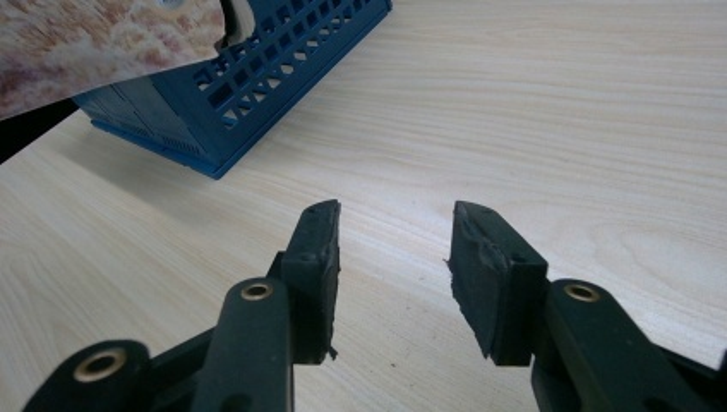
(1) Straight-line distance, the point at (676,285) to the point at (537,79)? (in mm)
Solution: About 162 millimeters apart.
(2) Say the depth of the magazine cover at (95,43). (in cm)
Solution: Approximately 19.2 centimeters.
